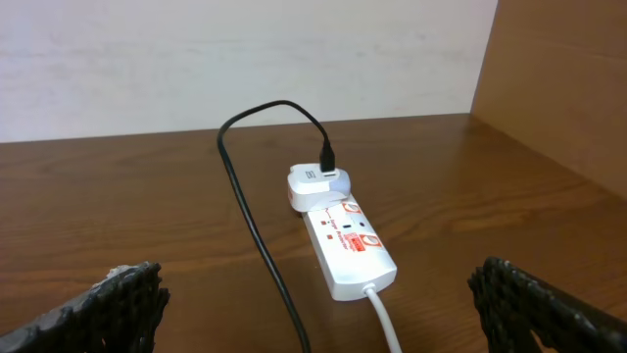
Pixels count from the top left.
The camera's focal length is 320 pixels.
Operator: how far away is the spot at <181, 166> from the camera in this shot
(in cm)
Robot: Around 48.3 cm
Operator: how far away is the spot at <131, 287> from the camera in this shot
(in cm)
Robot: Around 8.0 cm
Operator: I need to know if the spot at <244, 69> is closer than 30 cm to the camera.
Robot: No
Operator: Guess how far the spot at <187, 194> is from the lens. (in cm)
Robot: Around 41.9 cm
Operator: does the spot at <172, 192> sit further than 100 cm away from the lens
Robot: No
